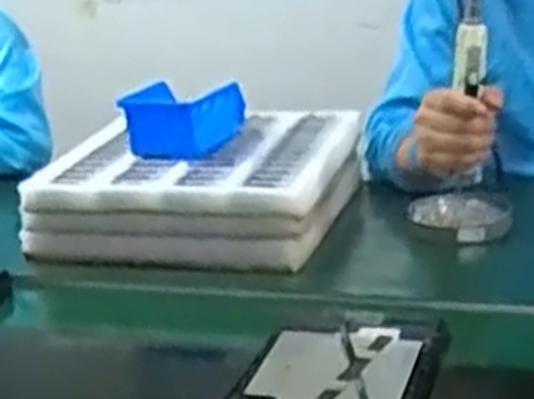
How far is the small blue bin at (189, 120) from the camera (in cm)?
133.7
